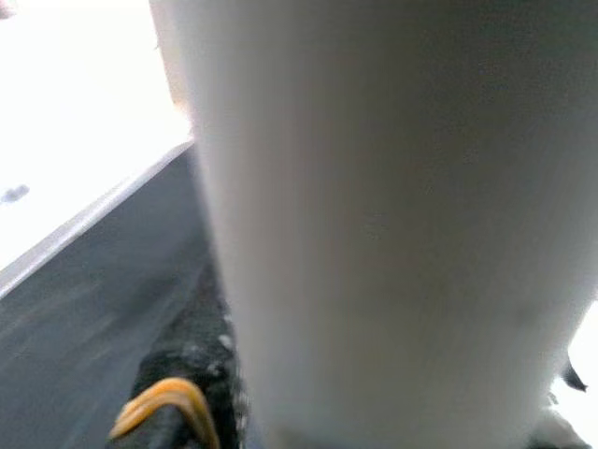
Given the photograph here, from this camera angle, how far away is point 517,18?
0.040 m

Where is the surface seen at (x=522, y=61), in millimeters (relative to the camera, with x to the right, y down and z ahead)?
(25, -18, 41)

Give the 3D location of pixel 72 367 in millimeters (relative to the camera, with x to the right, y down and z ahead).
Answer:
(-161, 104, 266)

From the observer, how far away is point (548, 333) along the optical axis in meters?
0.061

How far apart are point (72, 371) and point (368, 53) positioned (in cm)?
30.2

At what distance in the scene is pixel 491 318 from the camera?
0.056 meters

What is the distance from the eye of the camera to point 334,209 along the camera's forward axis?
52 millimetres

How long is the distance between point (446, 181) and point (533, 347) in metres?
0.036

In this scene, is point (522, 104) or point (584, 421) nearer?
point (522, 104)

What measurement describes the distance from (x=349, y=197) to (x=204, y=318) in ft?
0.121

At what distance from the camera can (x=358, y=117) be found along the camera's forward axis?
0.152 ft

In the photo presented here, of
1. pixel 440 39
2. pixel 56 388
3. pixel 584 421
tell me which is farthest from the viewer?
pixel 56 388

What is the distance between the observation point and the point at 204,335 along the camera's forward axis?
6.7 cm

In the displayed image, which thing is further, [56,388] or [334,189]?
[56,388]

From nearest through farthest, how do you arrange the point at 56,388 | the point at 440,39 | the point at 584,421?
1. the point at 440,39
2. the point at 584,421
3. the point at 56,388

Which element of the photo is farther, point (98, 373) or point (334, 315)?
point (98, 373)

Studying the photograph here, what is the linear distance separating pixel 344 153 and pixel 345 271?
0.058ft

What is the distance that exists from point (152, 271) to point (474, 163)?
1.132ft

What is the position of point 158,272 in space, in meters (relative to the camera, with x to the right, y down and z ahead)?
(-0.130, 0.048, 0.346)

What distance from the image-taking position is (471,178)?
0.046m

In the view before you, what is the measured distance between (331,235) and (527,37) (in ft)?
0.107

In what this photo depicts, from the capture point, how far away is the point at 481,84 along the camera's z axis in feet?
0.138

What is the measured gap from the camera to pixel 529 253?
51 millimetres
